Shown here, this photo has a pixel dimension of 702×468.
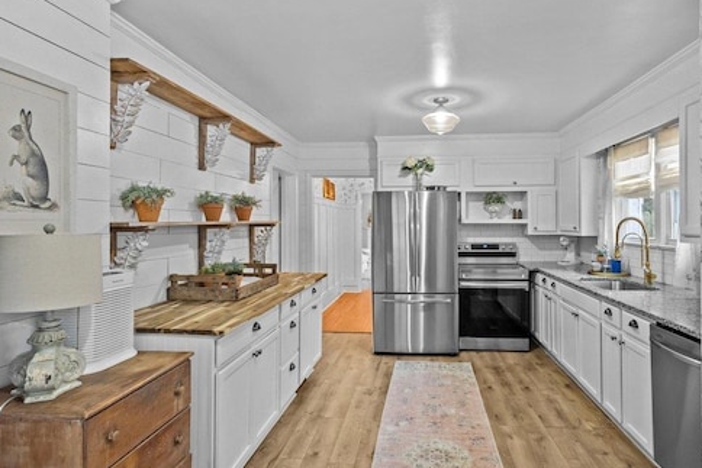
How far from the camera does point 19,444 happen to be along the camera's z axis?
4.79 feet

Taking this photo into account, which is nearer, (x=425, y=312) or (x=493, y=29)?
(x=493, y=29)

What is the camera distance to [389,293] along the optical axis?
4725mm

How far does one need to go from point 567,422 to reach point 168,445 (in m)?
2.48

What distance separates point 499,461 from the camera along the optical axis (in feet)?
8.49

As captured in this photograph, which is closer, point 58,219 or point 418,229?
point 58,219

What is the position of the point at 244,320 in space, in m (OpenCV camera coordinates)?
(-0.52, 0.43, 2.37)

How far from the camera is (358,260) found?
8.97m

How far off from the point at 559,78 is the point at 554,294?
75.6 inches

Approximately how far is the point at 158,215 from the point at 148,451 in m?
1.33

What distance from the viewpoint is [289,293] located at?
3200 mm

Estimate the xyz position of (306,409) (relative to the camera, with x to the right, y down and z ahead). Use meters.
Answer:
(-0.31, 1.26, 3.41)

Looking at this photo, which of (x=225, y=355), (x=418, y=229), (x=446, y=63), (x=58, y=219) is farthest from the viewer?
(x=418, y=229)

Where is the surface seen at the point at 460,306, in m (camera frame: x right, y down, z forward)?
(1.13, 0.74, 4.75)

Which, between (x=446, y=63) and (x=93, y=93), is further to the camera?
(x=446, y=63)

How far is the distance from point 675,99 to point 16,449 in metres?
3.60

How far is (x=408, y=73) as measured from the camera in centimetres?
312

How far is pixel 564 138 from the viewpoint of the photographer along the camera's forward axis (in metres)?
4.93

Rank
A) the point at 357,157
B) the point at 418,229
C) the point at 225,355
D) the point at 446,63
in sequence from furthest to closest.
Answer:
1. the point at 357,157
2. the point at 418,229
3. the point at 446,63
4. the point at 225,355

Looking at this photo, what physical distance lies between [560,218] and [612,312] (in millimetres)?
2314

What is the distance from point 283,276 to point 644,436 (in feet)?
9.49

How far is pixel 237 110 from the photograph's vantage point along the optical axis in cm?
399

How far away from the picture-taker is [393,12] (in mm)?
2234
